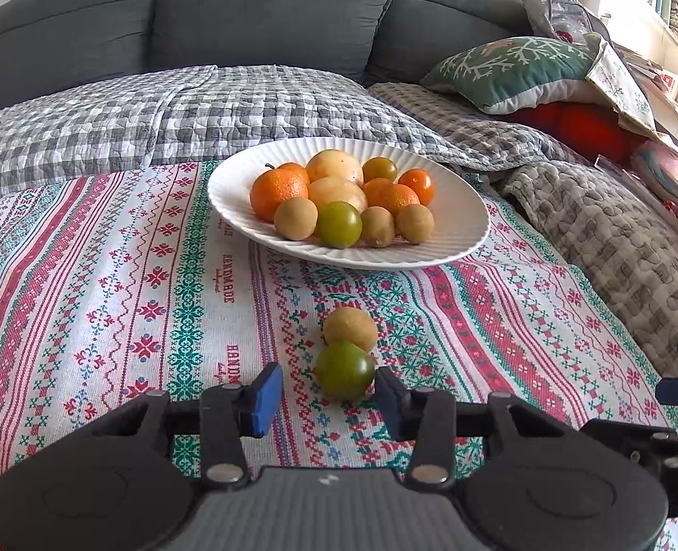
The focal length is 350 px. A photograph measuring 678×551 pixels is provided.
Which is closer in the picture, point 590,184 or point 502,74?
point 590,184

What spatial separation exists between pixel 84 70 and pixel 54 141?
22.34 inches

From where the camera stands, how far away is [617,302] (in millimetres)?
248

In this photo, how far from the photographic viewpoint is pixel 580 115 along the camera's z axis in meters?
0.447

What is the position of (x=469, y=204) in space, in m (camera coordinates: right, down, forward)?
(0.104, -0.057, 0.261)

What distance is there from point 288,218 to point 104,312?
12.5 cm

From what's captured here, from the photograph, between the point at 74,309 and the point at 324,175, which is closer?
the point at 74,309

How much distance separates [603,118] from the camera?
423 millimetres

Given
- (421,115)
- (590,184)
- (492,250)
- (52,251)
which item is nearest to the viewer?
(52,251)

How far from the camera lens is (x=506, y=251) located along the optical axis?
28.5cm

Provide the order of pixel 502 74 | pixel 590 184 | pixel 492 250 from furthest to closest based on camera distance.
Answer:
1. pixel 502 74
2. pixel 590 184
3. pixel 492 250

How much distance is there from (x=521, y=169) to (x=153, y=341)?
415 millimetres

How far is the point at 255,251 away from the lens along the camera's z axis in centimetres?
23.5

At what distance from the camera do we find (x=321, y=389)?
0.161 m

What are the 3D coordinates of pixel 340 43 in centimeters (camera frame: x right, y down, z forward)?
(0.8, -56.1, 70.4)

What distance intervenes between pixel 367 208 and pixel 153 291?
0.149 m

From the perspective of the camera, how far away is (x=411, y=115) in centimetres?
58.0

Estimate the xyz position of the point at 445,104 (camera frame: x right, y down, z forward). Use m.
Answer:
(0.204, -0.329, 0.588)

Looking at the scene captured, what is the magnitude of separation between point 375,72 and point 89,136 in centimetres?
70.5

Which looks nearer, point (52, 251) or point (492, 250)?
point (52, 251)

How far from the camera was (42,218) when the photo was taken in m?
0.240

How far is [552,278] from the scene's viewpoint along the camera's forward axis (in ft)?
0.811

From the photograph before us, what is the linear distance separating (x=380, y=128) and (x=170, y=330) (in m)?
0.317
